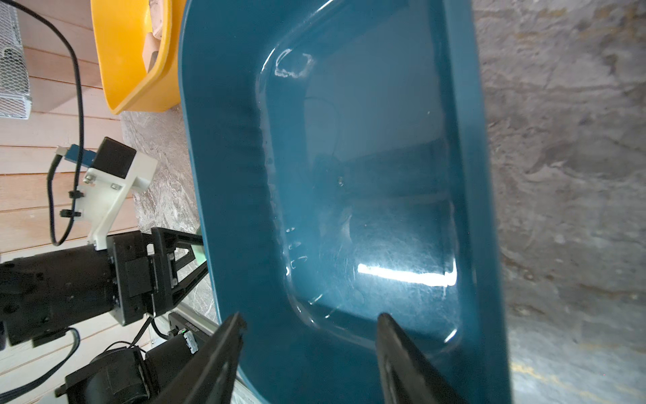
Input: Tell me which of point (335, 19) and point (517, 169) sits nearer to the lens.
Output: Point (517, 169).
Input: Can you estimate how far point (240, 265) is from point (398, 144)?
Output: 14.2 centimetres.
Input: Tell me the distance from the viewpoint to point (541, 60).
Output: 9.4 centimetres.
